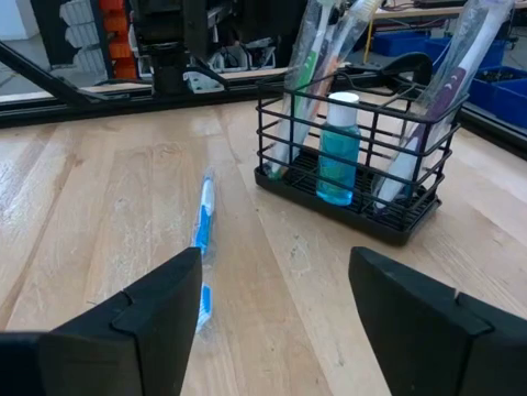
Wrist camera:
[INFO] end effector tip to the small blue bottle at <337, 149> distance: 0.191 meters.
